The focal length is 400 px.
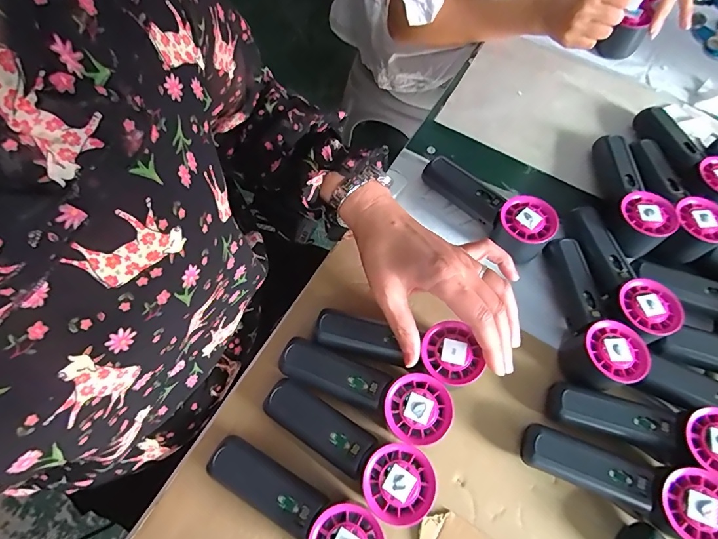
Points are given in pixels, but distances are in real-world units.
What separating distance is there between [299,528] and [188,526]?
10.4 cm

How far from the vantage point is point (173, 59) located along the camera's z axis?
213mm

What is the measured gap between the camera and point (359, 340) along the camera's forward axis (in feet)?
1.225

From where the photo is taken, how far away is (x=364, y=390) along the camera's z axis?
0.352 m

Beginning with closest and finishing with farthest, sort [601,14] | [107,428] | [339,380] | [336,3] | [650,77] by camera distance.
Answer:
1. [107,428]
2. [339,380]
3. [601,14]
4. [650,77]
5. [336,3]

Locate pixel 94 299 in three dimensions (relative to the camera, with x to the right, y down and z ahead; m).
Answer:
(-0.130, 0.015, 0.195)

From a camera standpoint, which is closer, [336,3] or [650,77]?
[650,77]

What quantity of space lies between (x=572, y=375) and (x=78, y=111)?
1.413 feet

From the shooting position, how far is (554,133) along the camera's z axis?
526 mm

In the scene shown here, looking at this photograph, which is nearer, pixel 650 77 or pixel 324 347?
pixel 324 347

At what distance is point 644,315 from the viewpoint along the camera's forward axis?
37.8 centimetres

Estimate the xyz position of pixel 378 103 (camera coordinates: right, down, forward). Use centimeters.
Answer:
(4.4, -38.2, 91.7)

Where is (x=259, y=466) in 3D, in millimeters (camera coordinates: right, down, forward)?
(-83, 163, 330)

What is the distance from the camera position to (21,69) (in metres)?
0.146

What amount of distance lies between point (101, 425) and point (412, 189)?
15.01 inches

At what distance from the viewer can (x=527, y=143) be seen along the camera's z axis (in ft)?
1.698

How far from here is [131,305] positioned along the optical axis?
206 millimetres

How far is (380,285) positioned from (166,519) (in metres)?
0.268

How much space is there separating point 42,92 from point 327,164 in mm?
218

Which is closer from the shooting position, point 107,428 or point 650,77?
point 107,428

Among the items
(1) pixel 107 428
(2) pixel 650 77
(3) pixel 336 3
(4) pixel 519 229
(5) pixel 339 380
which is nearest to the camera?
(1) pixel 107 428

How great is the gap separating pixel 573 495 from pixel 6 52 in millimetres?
479

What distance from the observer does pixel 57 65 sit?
155 mm
